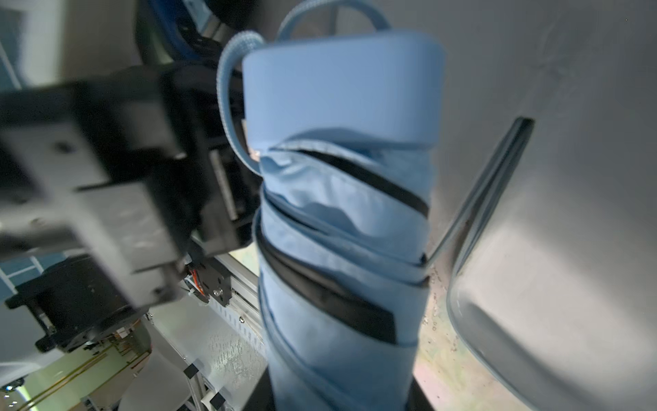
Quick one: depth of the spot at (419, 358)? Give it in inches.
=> The depth is 7.2 inches.
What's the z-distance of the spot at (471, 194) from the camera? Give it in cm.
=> Roughly 12.0 centimeters.
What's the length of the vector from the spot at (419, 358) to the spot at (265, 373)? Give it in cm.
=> It comes to 16.2 centimeters.
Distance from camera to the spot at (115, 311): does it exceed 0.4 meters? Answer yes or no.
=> No
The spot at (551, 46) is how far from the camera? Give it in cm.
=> It's roughly 8.7 centimeters from the lens.
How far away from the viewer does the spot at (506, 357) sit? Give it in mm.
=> The spot at (506, 357) sits about 143 millimeters away.
